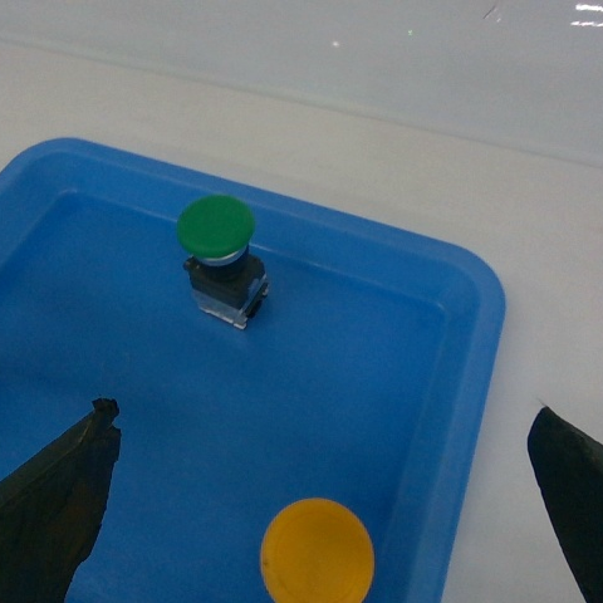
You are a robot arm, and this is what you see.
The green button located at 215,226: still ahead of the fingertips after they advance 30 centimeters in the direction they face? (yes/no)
no
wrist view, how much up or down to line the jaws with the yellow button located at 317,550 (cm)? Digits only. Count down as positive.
8.6
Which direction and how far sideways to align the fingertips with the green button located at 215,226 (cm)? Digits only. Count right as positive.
-4.2
